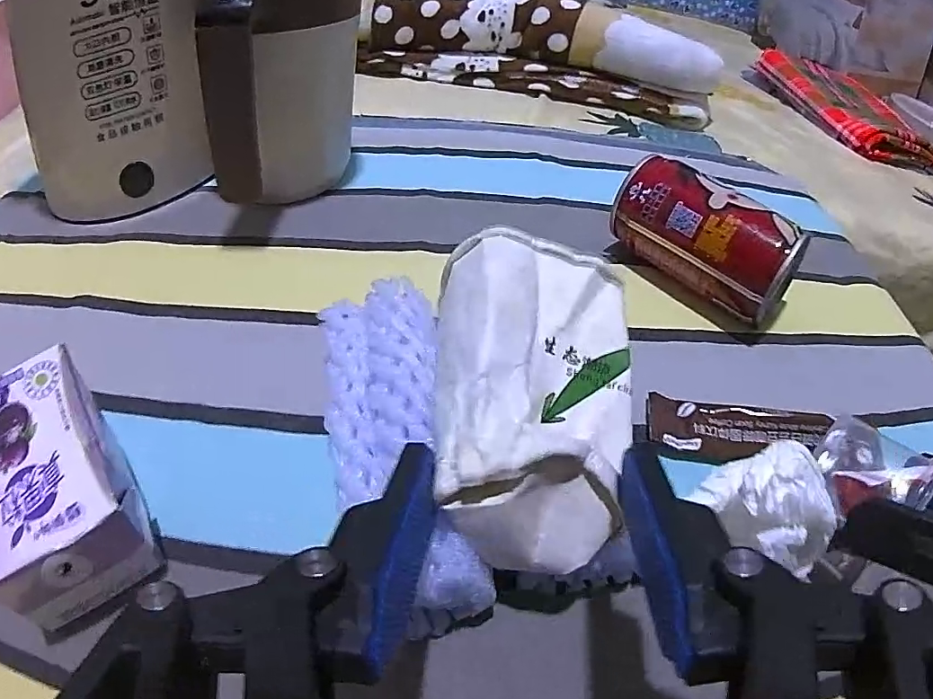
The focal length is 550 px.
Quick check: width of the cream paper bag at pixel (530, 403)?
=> Something like 4.7 centimetres.
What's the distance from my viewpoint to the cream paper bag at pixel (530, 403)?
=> Looks like 12.2 centimetres.
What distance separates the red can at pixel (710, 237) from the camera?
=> Maybe 22.6 centimetres.
